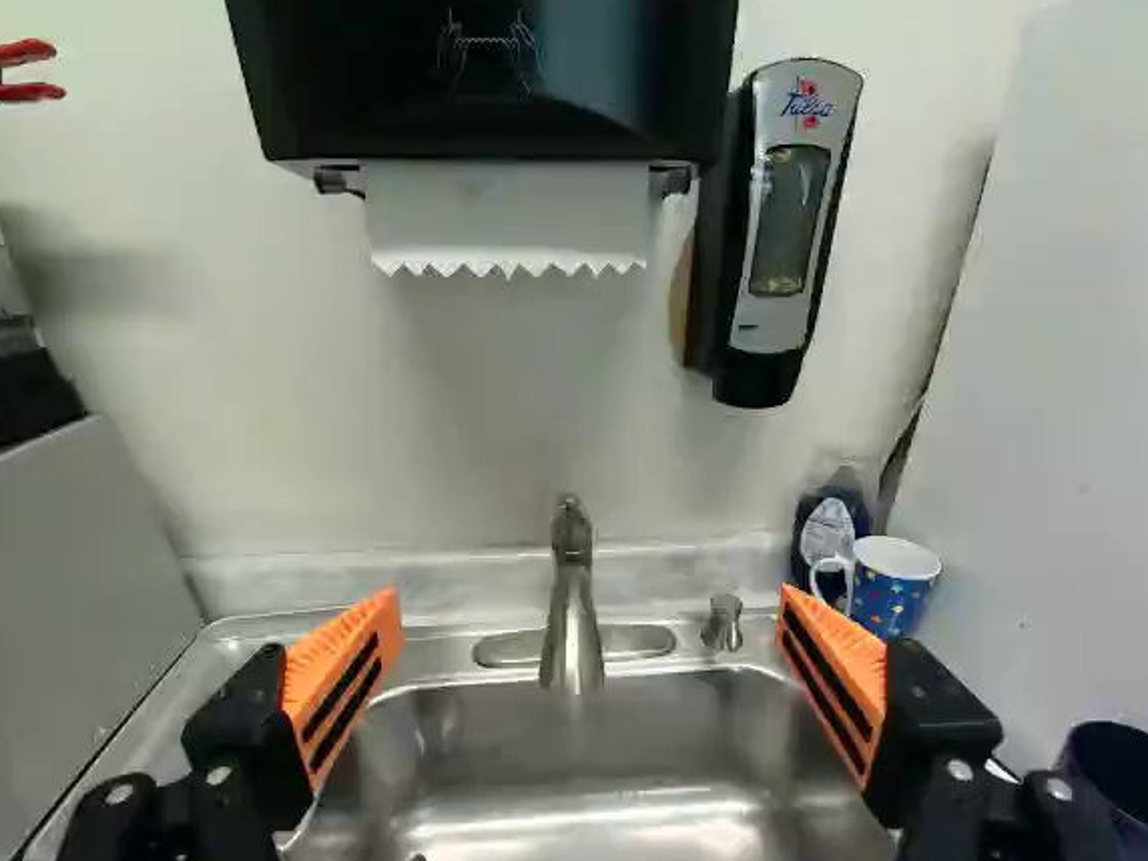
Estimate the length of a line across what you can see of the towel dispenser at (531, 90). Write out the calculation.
Real size ~ 28.5 cm
Endpoints: (247, 90), (727, 90)
Size in the image = 727 - 247 = 480 px
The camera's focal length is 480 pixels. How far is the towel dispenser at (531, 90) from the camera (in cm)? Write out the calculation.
Depth = focal length * real size / size in the image = 480 * 28.5 / 480 = 28.5 cm
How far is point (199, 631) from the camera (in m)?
0.612
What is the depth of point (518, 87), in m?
0.278
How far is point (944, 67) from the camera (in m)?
0.449
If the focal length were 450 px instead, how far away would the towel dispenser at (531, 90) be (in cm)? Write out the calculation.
Depth = focal length * real size / size in the image = 450 * 28.5 / 480 = 26.7 cm
